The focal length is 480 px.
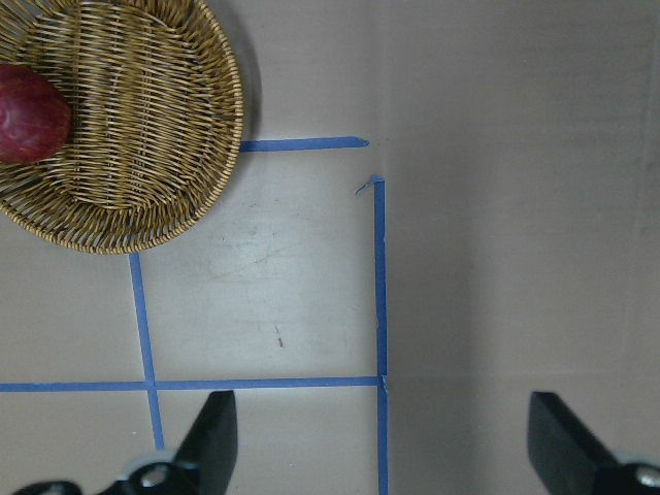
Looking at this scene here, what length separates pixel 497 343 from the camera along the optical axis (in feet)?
1.567

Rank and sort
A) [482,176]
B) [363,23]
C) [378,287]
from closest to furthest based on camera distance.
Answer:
[363,23]
[482,176]
[378,287]

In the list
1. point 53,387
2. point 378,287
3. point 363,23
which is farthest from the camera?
point 53,387

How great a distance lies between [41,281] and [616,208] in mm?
554

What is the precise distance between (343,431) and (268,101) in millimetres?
340

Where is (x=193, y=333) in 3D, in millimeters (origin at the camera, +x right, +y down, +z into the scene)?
(-146, 87, 484)

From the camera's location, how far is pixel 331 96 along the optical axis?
1.394ft

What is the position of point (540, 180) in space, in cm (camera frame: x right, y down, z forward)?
(18.4, -6.0, 43.7)

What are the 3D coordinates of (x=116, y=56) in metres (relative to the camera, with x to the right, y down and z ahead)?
(-0.192, -0.165, 0.414)

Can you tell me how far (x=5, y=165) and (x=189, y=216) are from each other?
0.172 m

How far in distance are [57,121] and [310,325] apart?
28.4cm

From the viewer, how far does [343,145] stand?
1.427 feet

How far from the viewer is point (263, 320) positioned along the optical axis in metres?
0.478

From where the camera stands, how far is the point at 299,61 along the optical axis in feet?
1.373

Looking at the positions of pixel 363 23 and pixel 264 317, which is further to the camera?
pixel 264 317

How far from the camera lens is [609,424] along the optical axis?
1.630 ft

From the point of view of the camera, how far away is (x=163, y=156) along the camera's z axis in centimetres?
43.5

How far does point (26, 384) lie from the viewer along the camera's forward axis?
50.4 centimetres

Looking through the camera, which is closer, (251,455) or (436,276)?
(436,276)

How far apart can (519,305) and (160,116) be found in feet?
1.240

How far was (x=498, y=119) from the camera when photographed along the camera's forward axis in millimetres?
425

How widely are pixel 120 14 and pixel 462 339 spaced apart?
42.9cm

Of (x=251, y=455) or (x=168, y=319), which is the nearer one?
(x=168, y=319)
